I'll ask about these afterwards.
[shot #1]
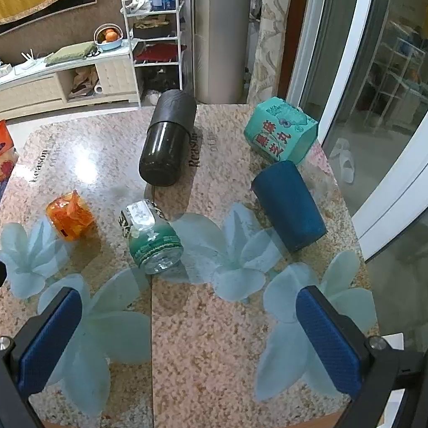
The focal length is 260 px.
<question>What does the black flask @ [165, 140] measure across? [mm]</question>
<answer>69 mm.</answer>
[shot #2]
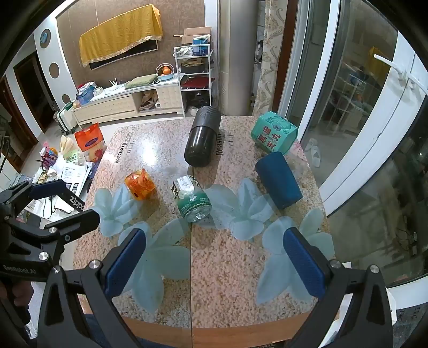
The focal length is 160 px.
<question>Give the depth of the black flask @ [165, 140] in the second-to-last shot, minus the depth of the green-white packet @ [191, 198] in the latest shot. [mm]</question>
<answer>77 mm.</answer>
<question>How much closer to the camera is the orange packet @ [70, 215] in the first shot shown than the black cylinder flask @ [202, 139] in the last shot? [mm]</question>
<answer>61 mm.</answer>
